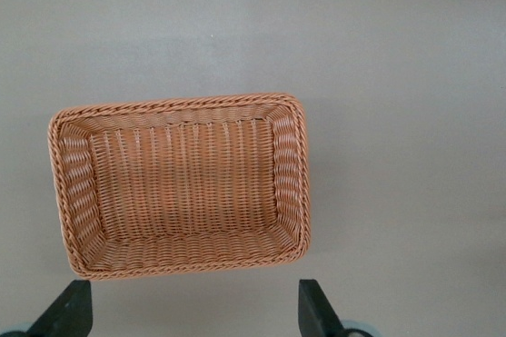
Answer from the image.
Point to the brown basket.
Answer:
[71, 206]
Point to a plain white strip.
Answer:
The camera can't see the plain white strip from here.
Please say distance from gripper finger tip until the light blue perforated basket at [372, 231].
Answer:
I can't find the light blue perforated basket in this picture.
